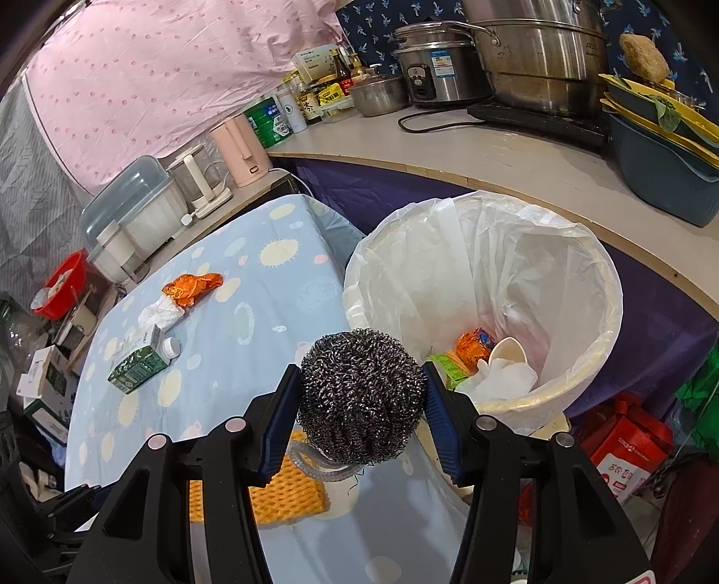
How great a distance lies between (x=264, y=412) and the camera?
0.270 ft

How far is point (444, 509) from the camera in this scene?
0.491 ft

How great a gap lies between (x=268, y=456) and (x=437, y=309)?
1.144ft

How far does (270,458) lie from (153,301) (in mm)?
536

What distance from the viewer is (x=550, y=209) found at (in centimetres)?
23.8

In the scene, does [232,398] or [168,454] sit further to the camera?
[232,398]

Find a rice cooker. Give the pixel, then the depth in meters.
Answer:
[438,72], 0.486 meters

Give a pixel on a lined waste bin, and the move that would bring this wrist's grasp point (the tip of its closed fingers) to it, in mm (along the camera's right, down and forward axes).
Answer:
[584,382], offset (151, 18, 10)

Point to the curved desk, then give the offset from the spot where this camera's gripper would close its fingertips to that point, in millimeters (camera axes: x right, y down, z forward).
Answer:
[494,153], offset (197, -258, 208)

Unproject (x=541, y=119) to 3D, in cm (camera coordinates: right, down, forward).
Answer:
(29.3, -29.7, 30.9)

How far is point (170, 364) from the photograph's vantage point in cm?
30.6

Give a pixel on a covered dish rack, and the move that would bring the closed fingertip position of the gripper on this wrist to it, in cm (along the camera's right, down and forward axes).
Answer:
(135,211), offset (-68.1, -30.8, 47.0)

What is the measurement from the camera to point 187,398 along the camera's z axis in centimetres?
26.0

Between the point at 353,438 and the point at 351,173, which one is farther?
the point at 351,173

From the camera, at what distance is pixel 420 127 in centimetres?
50.1

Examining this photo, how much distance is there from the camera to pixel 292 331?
0.284 metres

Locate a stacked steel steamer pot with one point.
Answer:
(539, 54)

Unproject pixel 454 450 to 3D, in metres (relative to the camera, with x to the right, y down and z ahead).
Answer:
(0.026, 0.042, 0.067)

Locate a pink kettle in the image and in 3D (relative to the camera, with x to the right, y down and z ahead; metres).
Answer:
(238,148), at (-0.386, -0.482, 0.721)

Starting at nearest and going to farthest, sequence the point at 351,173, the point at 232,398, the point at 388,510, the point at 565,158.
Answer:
the point at 388,510 → the point at 232,398 → the point at 565,158 → the point at 351,173

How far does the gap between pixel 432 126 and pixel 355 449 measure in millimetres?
593

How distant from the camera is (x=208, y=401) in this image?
0.249m

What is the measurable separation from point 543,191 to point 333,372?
0.307m
